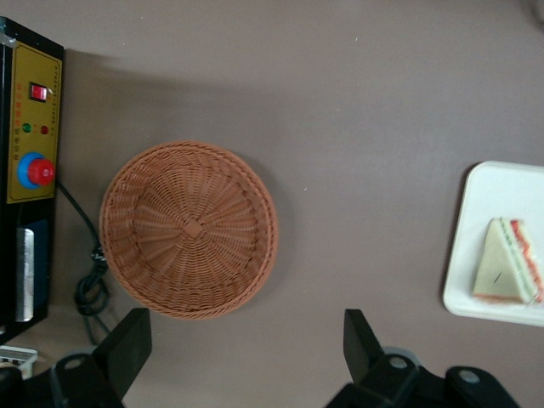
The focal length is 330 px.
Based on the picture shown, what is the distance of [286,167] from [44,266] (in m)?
0.45

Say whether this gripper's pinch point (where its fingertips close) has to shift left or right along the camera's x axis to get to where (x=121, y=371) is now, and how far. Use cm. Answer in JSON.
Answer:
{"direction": "left", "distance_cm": 4.4}

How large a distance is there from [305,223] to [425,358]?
13.03 inches

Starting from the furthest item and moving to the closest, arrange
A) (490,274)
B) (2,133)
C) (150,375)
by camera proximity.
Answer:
(150,375)
(490,274)
(2,133)

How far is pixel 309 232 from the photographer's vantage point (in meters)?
0.57

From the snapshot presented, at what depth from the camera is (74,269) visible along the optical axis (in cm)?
60.7

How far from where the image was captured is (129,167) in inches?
20.42

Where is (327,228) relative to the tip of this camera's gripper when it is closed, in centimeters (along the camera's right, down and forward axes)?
(10.5, -1.8, 40.8)

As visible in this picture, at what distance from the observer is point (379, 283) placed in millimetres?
580

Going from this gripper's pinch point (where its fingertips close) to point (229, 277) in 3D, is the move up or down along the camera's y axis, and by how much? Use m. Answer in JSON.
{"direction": "down", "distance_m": 0.068}

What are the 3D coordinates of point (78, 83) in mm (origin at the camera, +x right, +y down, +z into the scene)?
(-336, -214, 562)

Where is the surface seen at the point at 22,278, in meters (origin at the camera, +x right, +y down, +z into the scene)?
(-0.388, 0.108, 0.505)

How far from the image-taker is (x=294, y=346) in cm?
60.5

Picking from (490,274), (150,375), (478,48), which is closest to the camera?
(478,48)

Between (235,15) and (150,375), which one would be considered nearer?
(235,15)

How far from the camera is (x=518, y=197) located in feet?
1.79

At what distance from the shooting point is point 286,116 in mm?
550

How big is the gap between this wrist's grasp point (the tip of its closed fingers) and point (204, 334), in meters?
0.50

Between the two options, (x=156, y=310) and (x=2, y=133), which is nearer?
(x=2, y=133)

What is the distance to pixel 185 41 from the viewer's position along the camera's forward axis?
0.54 meters

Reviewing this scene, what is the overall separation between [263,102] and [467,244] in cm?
42.2

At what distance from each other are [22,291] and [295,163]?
475mm

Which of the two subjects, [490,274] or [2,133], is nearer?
[2,133]

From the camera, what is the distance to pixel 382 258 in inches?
22.60

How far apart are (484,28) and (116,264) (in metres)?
0.70

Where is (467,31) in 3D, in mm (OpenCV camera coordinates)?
(305, -281, 518)

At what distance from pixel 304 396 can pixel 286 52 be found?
61.6cm
